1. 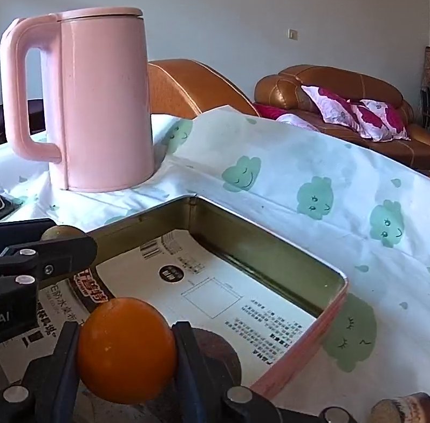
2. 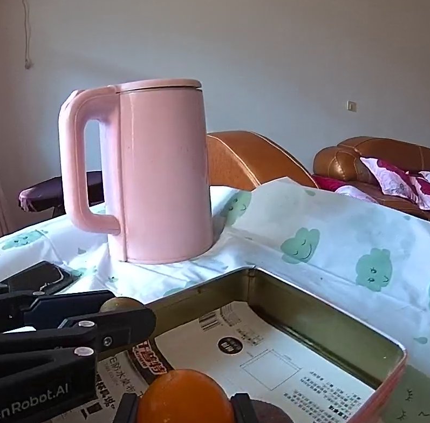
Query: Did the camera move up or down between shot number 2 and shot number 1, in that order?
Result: Down.
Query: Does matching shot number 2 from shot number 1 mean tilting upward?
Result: Yes.
